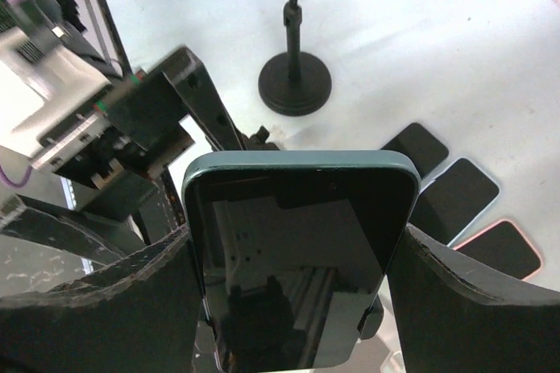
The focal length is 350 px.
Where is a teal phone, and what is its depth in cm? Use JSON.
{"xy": [299, 213], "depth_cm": 10.6}
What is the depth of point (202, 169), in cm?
9.2
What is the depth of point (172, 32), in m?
0.582
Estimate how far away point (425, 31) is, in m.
0.577
